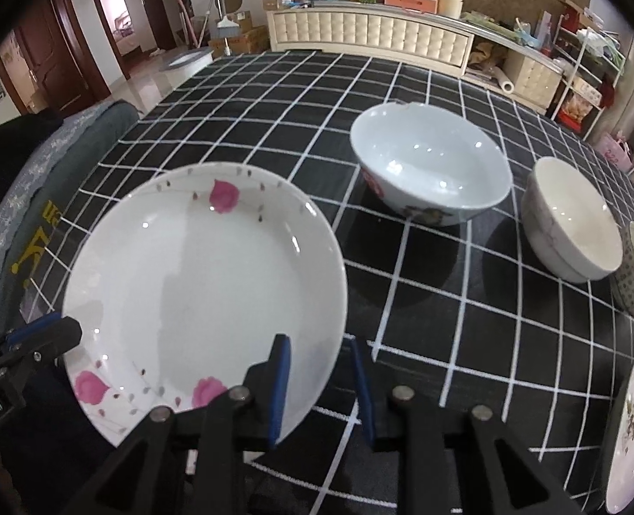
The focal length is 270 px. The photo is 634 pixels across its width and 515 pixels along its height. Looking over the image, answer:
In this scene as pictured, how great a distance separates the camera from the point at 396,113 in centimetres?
18.3

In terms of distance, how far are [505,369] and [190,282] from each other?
0.22 metres

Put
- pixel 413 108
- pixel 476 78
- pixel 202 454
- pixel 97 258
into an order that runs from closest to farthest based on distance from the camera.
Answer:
pixel 202 454, pixel 97 258, pixel 413 108, pixel 476 78

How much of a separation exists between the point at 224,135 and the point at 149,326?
8.38 inches

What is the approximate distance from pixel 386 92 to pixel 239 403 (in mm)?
360

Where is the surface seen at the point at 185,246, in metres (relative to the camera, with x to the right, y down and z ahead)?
(-0.090, -0.008, 0.168)

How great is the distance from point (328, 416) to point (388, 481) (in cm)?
5.6

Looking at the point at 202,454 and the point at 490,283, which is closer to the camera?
the point at 202,454

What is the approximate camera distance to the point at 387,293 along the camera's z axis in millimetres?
166

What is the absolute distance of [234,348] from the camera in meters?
0.14

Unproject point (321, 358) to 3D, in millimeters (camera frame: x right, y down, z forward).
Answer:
(2, 45, 112)

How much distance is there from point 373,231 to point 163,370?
172 millimetres

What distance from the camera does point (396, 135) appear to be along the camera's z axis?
0.19 m

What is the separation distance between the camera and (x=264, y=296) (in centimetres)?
15.2

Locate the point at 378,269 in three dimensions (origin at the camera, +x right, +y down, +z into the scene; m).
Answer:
(0.041, 0.008, 0.175)

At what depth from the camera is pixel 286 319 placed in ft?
0.47

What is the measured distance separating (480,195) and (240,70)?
42.1cm

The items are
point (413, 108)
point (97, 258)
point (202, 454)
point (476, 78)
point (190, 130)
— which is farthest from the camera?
point (476, 78)

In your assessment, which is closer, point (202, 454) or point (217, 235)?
point (202, 454)

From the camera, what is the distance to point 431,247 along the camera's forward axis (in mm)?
181

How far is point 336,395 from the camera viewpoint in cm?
13.7

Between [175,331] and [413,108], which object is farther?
[413,108]

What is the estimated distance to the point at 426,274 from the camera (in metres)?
0.17
